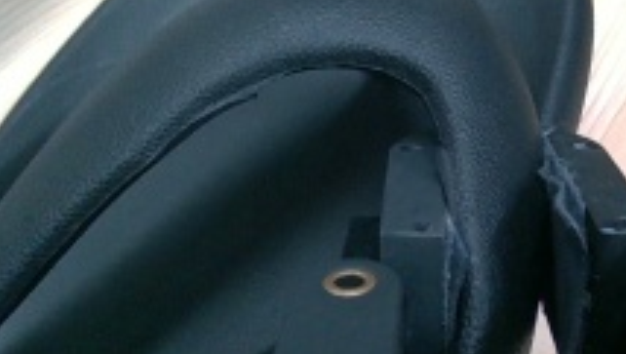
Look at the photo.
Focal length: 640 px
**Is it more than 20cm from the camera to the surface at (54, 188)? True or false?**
False

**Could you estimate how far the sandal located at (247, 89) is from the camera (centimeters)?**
About 9.9cm

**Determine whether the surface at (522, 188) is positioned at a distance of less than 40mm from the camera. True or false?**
False

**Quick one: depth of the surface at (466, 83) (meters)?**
About 0.091m

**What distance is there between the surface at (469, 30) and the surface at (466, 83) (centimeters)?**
About 0.9cm

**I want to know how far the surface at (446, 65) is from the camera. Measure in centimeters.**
About 9.1cm

